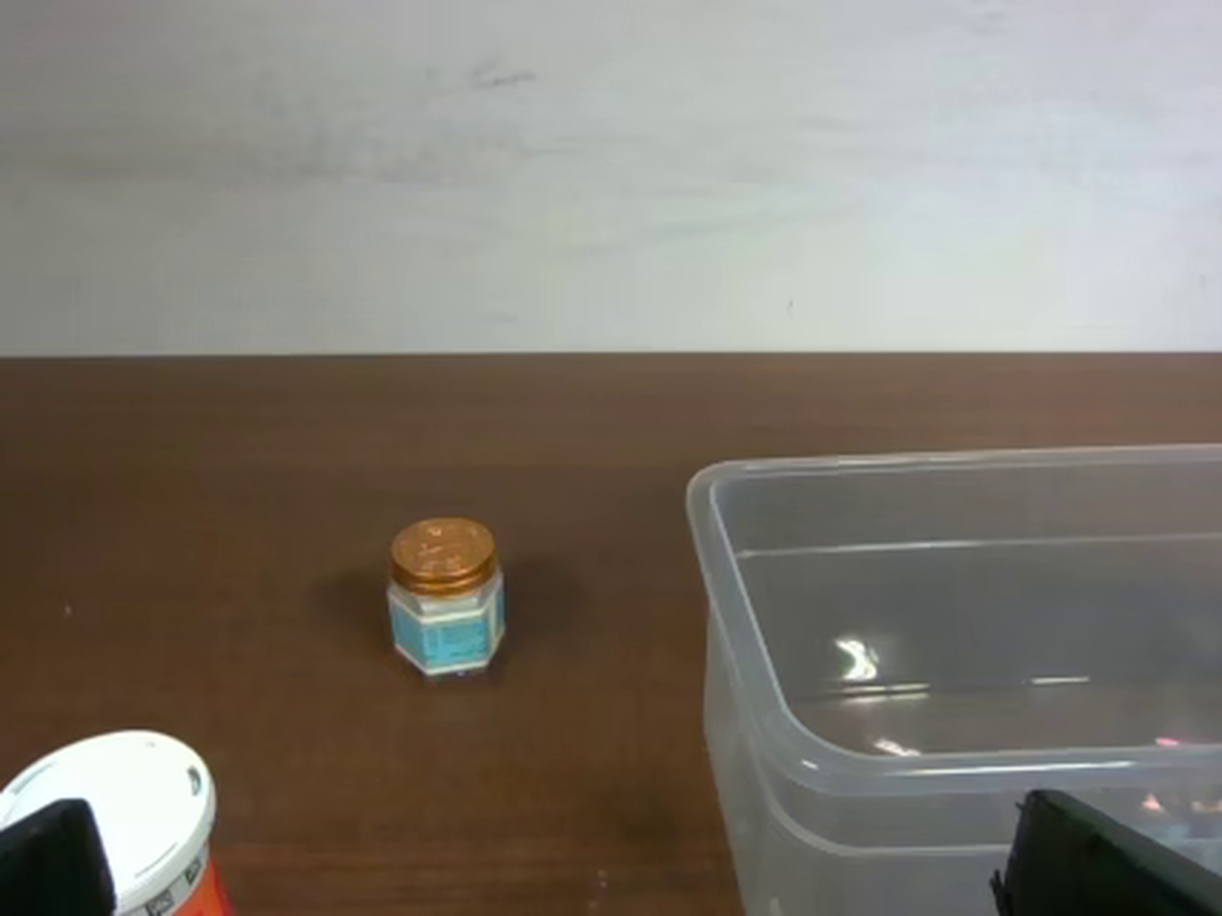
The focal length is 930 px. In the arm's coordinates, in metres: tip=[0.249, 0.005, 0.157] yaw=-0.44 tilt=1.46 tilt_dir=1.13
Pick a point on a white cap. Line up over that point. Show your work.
White cap: at (135, 771)
Spot straight below the gripper: below the image
Error right in the image ≈ -0.075 m
Error up in the image ≈ 0.051 m
Image right, in the arm's axes = (cos(yaw), sin(yaw)) = (cos(-0.44), sin(-0.44)) = (0.905, -0.426)
Image up, in the arm's axes = (-sin(yaw), cos(yaw)) = (0.426, 0.905)
Move = error right × image right + error up × image up = -0.075 × (0.905, -0.426) + 0.051 × (0.426, 0.905) = (-0.046, 0.078) m
Goal = tip + move = (0.249, 0.005) + (-0.046, 0.078) = (0.203, 0.083) m
Distance to move = √((-0.046)² + 0.078²) = 0.091 m
Lined up before moving (within 0.02 m)? 0.091 ≥ 0.02, so no
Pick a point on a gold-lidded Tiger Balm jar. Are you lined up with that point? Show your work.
Gold-lidded Tiger Balm jar: at (445, 599)
Spot straight below the gripper: below the image
Error right in the image ≈ -0.044 m
Error up in the image ≈ 0.208 m
Image right, in the arm's axes = (cos(yaw), sin(yaw)) = (cos(-0.44), sin(-0.44)) = (0.905, -0.426)
Image up, in the arm's axes = (-sin(yaw), cos(yaw)) = (0.426, 0.905)
Move = error right × image right + error up × image up = -0.044 × (0.905, -0.426) + 0.208 × (0.426, 0.905) = (0.049, 0.207) m
Goal = tip + move = (0.249, 0.005) + (0.049, 0.207) = (0.298, 0.212) m
Distance to move = √(0.049² + 0.207²) = 0.213 m
Lined up (within 0.02 m)? 0.213 ≥ 0.02, so no
